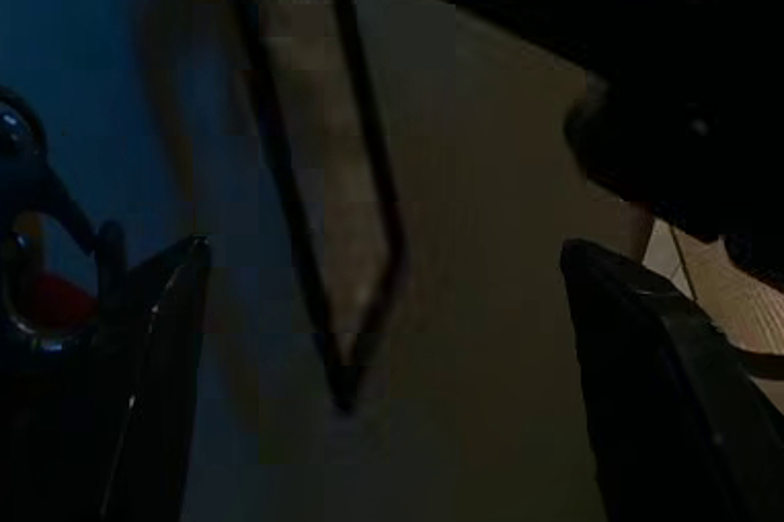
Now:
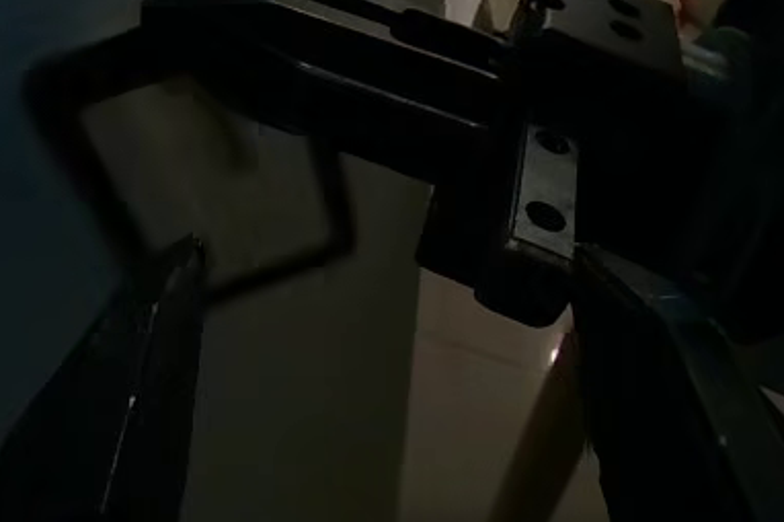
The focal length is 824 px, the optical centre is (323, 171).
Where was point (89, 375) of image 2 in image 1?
on the gripper
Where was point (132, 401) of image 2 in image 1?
on the gripper
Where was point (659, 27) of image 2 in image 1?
moved
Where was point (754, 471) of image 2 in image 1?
on the gripper
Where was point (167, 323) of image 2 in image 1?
on the gripper
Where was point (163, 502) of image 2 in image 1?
on the gripper
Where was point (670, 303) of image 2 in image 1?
on the gripper
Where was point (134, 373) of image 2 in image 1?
on the gripper
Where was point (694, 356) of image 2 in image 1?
on the gripper
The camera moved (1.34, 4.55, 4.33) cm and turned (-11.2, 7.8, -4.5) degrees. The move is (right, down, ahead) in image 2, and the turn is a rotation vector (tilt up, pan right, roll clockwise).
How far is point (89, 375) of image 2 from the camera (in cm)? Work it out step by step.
In image 1: it moves with the camera, so can't triangulate
Depth ≈ 8.0 cm
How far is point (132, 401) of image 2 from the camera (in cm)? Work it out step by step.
In image 1: it moves with the camera, so can't triangulate
Depth ≈ 7.7 cm
